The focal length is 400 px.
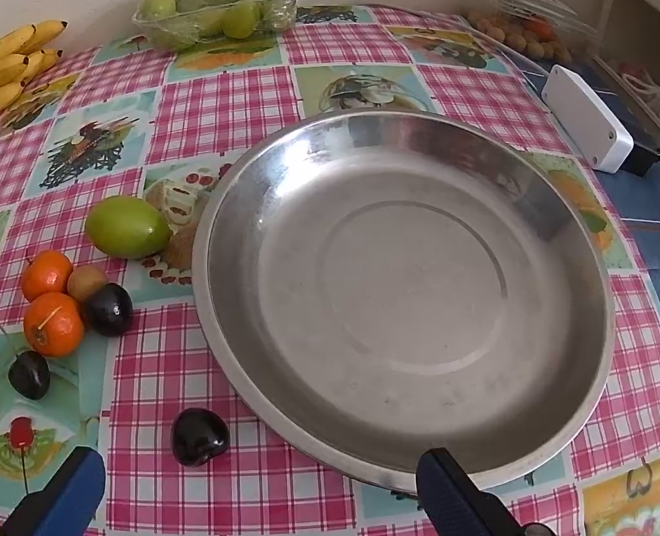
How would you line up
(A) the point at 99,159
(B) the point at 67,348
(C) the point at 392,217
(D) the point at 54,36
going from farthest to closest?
(D) the point at 54,36 > (A) the point at 99,159 > (C) the point at 392,217 > (B) the point at 67,348

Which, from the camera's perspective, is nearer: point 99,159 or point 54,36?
point 99,159

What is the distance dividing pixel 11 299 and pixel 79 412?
0.114 metres

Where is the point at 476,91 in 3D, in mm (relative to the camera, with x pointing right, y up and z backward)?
(152, 181, -352)

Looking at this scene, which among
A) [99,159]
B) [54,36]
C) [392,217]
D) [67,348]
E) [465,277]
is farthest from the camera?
[54,36]

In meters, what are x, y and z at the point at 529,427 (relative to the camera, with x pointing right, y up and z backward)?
(0.104, -0.073, -0.170)

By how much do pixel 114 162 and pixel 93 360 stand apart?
0.575 feet

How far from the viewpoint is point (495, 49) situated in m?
0.423

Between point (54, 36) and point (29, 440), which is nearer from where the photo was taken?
point (29, 440)

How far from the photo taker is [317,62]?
0.361 meters

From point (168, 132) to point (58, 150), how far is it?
11.9 cm

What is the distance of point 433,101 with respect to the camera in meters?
0.333

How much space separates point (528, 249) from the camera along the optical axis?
0.794 ft

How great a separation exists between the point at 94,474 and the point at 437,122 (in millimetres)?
279

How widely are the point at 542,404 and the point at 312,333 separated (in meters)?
0.132

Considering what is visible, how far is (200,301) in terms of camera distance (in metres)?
0.178

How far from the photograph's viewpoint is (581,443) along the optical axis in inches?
6.94

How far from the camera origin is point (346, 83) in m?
0.342

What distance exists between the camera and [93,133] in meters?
0.311

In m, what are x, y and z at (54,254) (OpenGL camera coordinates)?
(-0.166, 0.016, -0.199)

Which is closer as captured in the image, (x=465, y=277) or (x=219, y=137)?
(x=465, y=277)

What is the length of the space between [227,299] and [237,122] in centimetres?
18.2

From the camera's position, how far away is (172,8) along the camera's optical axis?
0.362 m
